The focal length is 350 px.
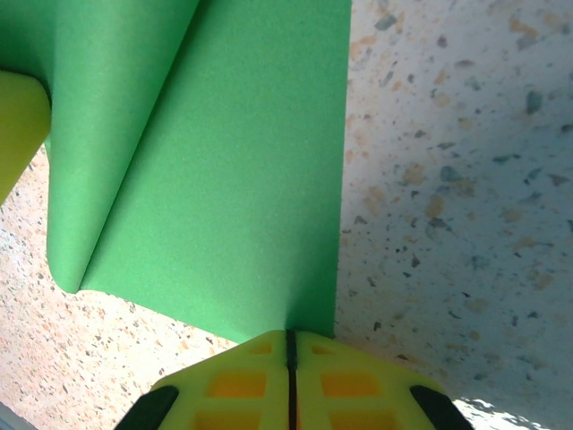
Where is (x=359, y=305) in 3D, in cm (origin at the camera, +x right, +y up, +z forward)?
(1.6, -2.0, 8.0)

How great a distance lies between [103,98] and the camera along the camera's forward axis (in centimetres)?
8.2

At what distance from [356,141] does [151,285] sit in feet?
0.269

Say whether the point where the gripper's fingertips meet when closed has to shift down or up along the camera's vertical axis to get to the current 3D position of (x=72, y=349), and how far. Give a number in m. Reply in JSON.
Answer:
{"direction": "down", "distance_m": 0.027}

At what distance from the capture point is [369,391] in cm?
6.7

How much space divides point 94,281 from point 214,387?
8.6 centimetres

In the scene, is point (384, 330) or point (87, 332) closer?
point (384, 330)

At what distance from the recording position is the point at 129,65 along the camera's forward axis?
3.05 inches

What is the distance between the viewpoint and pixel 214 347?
0.361 feet

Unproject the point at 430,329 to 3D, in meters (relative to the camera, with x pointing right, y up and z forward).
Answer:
(0.030, -0.023, 0.074)

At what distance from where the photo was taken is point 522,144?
0.055 meters

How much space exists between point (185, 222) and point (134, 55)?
0.042 metres

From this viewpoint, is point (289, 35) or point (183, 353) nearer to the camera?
point (289, 35)

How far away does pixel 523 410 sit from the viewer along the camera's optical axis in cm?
7.0

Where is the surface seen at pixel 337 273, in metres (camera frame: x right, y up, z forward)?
(0.011, -0.012, 0.079)

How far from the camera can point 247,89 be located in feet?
0.241

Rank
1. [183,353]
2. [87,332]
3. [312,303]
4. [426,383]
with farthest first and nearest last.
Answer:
[87,332] > [183,353] > [312,303] > [426,383]

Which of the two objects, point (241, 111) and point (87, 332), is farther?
point (87, 332)

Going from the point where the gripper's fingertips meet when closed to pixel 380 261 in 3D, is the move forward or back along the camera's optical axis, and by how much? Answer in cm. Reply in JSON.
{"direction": "back", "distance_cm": 1.9}

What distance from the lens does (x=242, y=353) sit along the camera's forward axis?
76mm

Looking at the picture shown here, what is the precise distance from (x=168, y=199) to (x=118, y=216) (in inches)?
0.94

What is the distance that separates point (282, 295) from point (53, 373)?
0.546 feet

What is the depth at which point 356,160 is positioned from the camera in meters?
0.069

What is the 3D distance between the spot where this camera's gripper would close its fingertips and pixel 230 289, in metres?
0.023

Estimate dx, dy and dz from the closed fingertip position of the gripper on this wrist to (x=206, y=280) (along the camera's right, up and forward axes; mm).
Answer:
(-25, 17, 7)

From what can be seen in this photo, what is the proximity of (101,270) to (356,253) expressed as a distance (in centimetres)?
9.4

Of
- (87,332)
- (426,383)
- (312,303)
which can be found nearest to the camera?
(426,383)
